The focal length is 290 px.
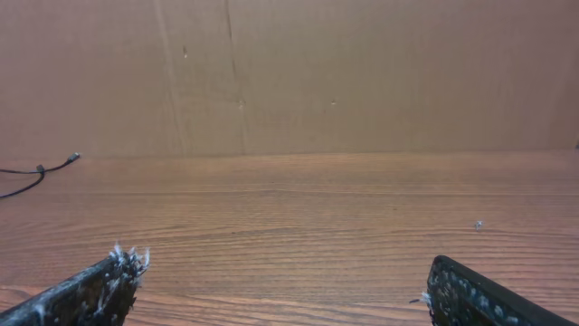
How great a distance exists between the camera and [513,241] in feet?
1.158

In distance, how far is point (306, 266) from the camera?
34.3cm

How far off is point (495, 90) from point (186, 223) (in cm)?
59.5

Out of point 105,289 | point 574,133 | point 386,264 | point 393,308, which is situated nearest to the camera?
point 105,289

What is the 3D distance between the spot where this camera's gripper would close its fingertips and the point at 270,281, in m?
0.253

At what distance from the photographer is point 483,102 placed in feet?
1.822

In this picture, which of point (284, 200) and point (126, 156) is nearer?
point (284, 200)

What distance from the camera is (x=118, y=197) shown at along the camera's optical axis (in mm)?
526

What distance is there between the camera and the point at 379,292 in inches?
11.90

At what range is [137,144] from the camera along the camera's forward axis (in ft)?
2.258

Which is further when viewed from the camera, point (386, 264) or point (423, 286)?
point (386, 264)

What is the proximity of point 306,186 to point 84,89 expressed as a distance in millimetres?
542

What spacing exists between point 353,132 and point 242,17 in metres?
0.311

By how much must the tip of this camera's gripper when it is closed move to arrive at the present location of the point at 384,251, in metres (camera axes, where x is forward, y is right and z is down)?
(0.261, 0.120, 0.074)

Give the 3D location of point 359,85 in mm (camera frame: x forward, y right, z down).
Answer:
(572, 142, -148)

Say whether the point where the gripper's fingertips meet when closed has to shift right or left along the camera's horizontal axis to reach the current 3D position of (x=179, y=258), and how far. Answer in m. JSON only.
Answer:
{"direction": "left", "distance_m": 0.136}

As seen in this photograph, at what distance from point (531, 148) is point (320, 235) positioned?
1.618 ft

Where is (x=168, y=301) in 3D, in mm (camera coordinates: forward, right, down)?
(313, -127, 150)

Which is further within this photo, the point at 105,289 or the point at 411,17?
the point at 411,17

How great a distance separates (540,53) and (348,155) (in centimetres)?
37.5

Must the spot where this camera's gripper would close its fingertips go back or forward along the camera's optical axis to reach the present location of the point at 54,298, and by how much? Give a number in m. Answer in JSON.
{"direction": "back", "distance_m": 0.031}

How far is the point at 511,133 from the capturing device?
573mm

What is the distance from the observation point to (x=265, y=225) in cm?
42.1

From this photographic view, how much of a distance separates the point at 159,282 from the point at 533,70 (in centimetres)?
68.8

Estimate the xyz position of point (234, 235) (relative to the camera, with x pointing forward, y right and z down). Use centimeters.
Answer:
(40.5, -7.2, 10.3)

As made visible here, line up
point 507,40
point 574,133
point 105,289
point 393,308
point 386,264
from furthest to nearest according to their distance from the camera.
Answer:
1. point 574,133
2. point 507,40
3. point 386,264
4. point 393,308
5. point 105,289

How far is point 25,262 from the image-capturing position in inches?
15.21
